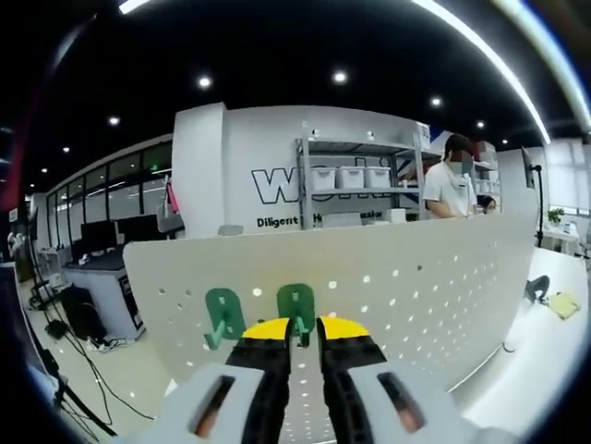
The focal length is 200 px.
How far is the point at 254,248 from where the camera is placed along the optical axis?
120 mm

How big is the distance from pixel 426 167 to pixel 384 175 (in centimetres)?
127.3

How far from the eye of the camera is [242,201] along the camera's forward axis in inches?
96.80

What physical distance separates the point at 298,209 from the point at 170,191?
1.667 meters

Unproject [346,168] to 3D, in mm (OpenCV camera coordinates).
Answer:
(499, -624, 2013)

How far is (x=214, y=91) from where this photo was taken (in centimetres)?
203.7

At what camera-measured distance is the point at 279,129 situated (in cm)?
244.1

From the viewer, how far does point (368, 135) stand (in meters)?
2.008

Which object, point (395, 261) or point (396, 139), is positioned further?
point (396, 139)

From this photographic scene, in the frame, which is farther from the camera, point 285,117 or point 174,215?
point 285,117

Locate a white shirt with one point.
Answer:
(451, 185)

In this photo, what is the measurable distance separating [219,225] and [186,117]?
1537 mm

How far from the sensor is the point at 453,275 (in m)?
0.147

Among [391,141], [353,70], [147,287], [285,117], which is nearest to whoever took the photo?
[147,287]

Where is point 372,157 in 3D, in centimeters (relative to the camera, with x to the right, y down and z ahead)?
(106.8, -102.0, 263.8)

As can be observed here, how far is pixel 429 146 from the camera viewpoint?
2221mm

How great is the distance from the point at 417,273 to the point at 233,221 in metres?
2.533

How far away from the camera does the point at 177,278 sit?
0.379ft
